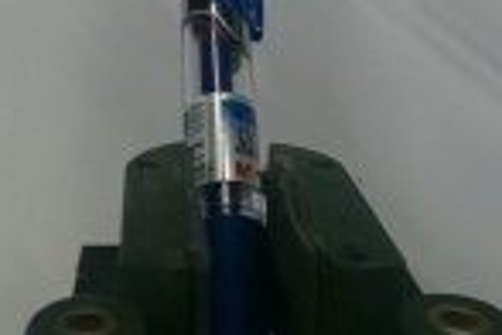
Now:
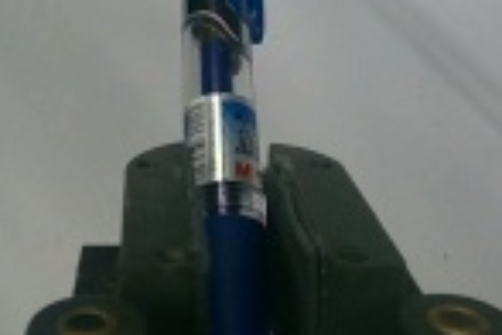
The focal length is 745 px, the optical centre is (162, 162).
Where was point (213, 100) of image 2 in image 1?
moved
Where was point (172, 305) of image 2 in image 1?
on the gripper
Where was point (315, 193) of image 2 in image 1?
on the gripper
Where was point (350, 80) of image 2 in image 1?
out of view
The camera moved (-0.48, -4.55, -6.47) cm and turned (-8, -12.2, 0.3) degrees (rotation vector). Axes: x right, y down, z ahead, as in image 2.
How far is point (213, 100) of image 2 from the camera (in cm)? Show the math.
Match in image 1: it moved, so can't triangulate
Depth by eye: about 9.6 cm
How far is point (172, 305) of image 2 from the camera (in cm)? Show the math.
Match in image 1: it moves with the camera, so can't triangulate
Depth by eye: about 7.4 cm
